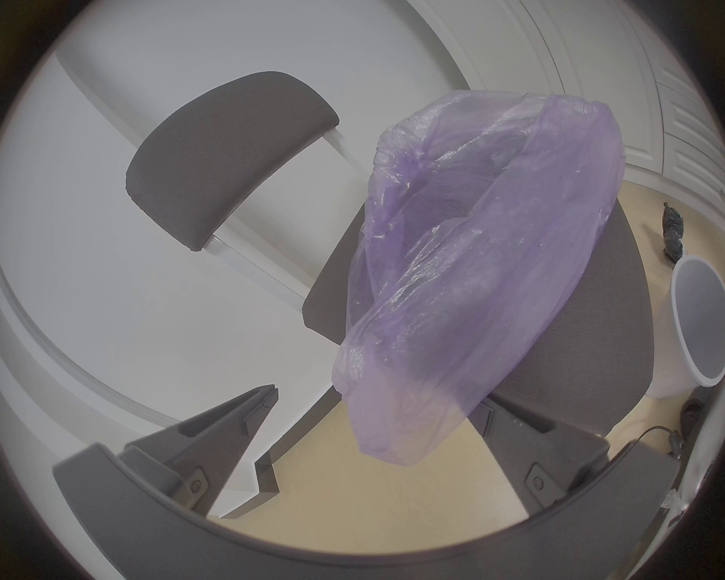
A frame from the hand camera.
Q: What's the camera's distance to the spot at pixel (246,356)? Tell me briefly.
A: The spot at pixel (246,356) sits about 46.1 cm away.
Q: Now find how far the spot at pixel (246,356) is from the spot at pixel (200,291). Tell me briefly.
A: Looks like 20.8 cm.
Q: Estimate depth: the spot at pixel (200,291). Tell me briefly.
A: It's about 36.1 cm away.
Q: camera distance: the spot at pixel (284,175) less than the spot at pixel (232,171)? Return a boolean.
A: False
